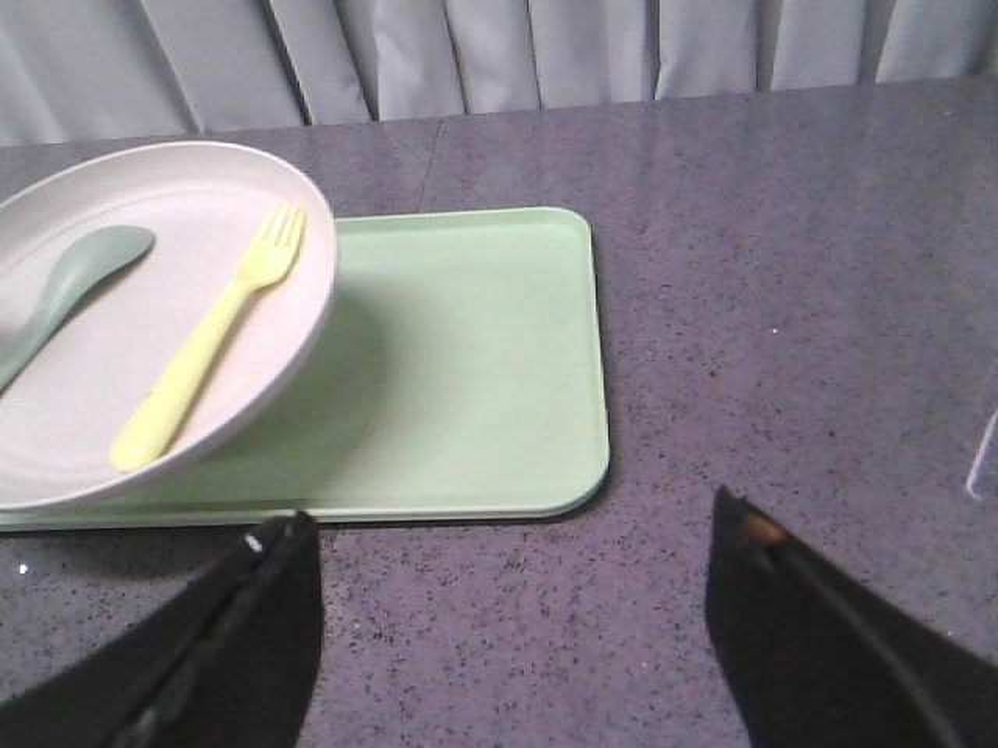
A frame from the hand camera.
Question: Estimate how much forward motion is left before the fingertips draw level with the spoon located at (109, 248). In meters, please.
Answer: 0.329 m

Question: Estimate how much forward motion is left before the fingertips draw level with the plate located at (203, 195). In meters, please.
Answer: 0.353 m

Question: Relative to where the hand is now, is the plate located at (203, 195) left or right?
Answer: Left

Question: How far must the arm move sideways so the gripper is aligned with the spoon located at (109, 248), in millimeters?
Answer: 222 mm left

